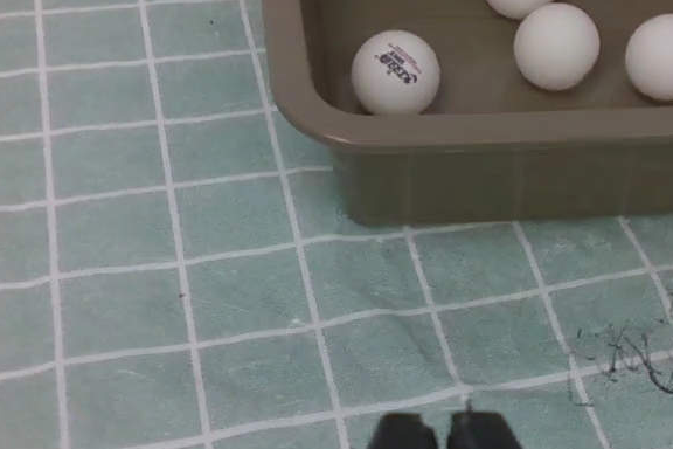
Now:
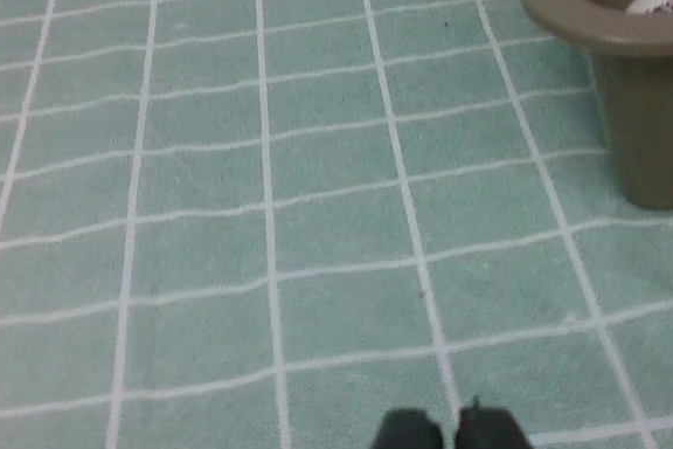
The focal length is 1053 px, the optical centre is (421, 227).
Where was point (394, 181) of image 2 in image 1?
[162, 187]
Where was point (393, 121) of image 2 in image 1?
[162, 123]
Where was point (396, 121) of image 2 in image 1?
[165, 123]
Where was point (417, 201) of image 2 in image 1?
[181, 208]
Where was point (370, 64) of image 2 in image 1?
[143, 60]
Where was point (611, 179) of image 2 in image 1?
[339, 196]
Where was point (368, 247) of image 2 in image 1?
[135, 250]
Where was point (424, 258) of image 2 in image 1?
[184, 263]
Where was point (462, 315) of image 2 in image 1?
[212, 315]
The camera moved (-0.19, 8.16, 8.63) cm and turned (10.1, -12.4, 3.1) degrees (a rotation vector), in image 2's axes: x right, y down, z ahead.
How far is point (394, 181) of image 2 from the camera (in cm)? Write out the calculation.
In image 1: (162, 187)
Lens distortion: small
Corrected for the turn = (162, 187) rotated by (-10.1, 12.4, -3.1) degrees = (397, 380)
Disparity in y = 380 - 181 = 199 px
Pixels from centre = 380 - 227 = 153 px
Depth = (focal length · move down - pixels from centre · move ahead) / disparity = (1053 · 8.16 - 153 · 8.63) / 199 = (8592.48 - 1320.39) / 199 = 7272.09 / 199 = 36.5 cm
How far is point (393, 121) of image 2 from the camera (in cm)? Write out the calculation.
In image 1: (162, 123)
Lens distortion: small
Corrected for the turn = (162, 123) rotated by (-10.1, 12.4, -3.1) degrees = (395, 318)
Disparity in y = 318 - 121 = 197 px
Pixels from centre = 318 - 227 = 91 px
Depth = (focal length · move down - pixels from centre · move ahead) / disparity = (1053 · 8.16 - 91 · 8.63) / 197 = (8592.48 - 785.33) / 197 = 7807.15 / 197 = 39.6 cm
